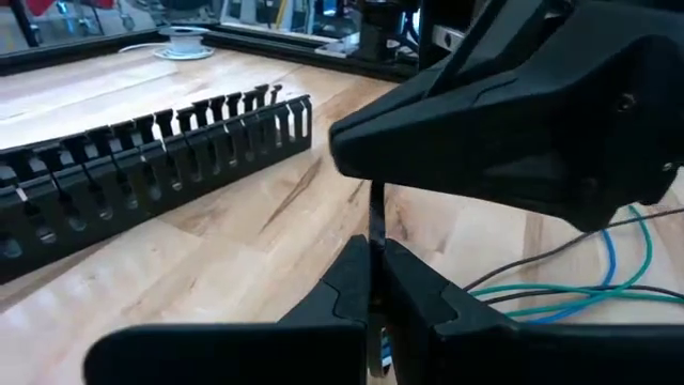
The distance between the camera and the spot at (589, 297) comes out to eight inches.
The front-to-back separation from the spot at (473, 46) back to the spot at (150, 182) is four inches.
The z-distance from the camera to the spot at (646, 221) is ten inches.
